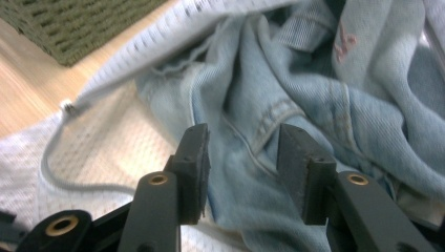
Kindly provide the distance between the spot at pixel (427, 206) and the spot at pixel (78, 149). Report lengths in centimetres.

24.0 centimetres

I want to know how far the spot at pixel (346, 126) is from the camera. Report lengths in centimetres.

13.0 centimetres

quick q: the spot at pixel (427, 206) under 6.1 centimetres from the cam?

no

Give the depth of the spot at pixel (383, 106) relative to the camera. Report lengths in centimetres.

12.4 centimetres

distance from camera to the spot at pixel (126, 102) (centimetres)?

21.3 centimetres

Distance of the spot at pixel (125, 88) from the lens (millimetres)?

222 millimetres

